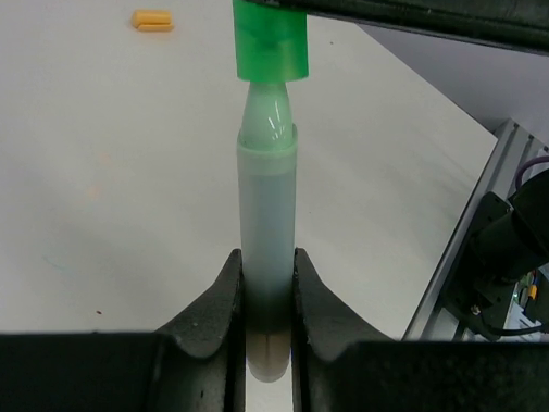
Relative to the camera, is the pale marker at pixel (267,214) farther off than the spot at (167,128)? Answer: No
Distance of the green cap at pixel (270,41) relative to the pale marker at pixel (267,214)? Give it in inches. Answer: 1.5 inches
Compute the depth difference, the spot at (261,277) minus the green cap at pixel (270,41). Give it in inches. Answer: 1.0 inches
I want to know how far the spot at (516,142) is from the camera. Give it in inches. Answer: 25.5 inches
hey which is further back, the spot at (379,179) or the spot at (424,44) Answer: The spot at (424,44)
